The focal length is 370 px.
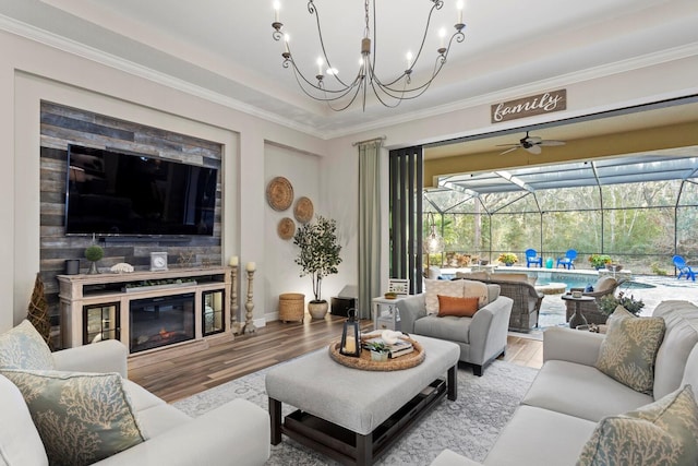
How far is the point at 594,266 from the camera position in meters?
10.0

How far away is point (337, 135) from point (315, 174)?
73 centimetres

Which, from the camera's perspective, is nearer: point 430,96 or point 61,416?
point 61,416

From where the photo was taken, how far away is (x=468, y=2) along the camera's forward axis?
318cm

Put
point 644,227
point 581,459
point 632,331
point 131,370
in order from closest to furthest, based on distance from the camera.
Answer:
point 581,459
point 632,331
point 131,370
point 644,227

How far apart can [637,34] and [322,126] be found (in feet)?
13.0

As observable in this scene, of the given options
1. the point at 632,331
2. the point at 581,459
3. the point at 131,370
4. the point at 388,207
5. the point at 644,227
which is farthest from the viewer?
the point at 644,227

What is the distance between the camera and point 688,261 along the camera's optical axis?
927 cm

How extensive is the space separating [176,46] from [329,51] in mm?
1545

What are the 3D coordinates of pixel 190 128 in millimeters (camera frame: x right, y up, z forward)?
(-1913, 1262, 4516)

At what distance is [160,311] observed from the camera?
152 inches

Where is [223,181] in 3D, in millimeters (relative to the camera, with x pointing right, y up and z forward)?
(-1654, 673, 4918)

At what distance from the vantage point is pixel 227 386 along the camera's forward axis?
3109 mm

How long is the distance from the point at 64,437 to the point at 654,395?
2.49 metres

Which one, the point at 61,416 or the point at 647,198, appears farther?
the point at 647,198

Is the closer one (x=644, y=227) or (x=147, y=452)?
(x=147, y=452)

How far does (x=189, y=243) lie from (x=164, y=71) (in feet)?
6.42

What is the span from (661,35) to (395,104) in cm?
271

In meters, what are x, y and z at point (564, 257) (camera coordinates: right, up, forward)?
(6.36, -0.71, 11.06)

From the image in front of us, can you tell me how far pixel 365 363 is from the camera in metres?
2.30

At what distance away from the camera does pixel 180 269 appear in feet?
13.9

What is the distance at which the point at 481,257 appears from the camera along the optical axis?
12.2 meters

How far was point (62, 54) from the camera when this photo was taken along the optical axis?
3.42 meters
